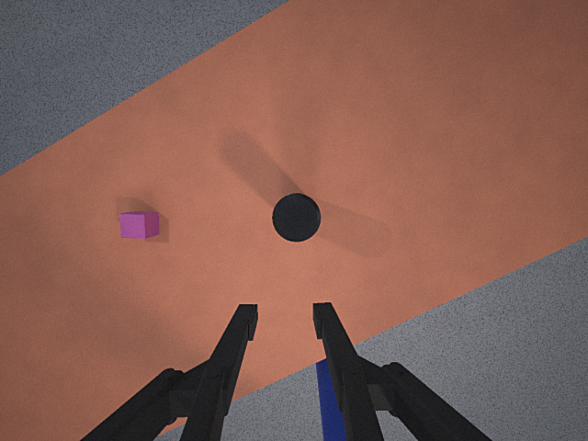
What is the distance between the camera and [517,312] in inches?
46.50

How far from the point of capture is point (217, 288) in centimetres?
39.4

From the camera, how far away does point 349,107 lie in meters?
0.352

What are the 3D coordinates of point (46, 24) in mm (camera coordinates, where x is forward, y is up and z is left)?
(1050, 910, 1149)

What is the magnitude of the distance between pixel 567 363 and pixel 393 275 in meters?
1.676

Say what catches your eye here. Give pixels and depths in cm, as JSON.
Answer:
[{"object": "can", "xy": [296, 217], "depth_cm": 24.1}, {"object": "cube", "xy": [139, 224], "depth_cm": 34.4}]

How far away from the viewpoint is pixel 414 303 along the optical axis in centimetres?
39.0

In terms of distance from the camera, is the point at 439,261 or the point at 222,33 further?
the point at 222,33

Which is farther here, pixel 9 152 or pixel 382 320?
pixel 9 152

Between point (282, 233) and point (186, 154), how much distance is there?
23.7 cm

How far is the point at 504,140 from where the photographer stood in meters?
0.354

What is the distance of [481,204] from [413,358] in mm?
1207

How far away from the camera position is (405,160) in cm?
36.1

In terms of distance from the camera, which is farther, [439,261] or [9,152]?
[9,152]

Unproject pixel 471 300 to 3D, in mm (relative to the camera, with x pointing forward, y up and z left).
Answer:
(1178, -418, -925)

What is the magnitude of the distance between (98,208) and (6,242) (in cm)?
17.8

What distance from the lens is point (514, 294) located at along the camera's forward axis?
1.169 metres

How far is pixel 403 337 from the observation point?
1.211 meters
